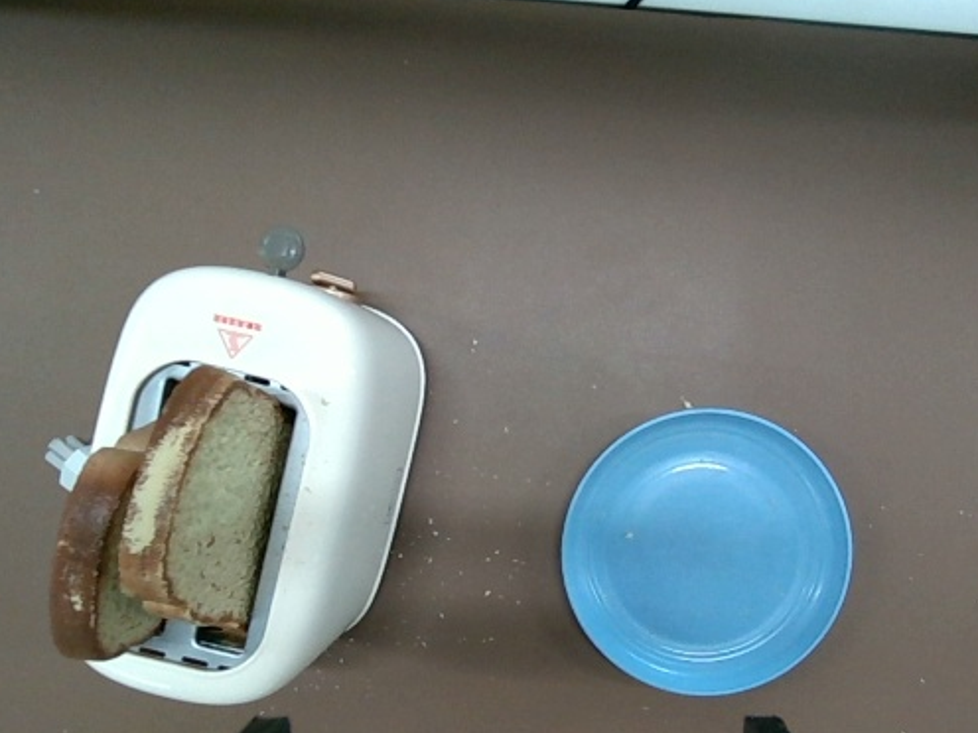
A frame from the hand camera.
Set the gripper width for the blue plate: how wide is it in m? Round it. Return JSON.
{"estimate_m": 0.20}
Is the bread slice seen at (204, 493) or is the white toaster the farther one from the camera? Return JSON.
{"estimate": "white toaster"}
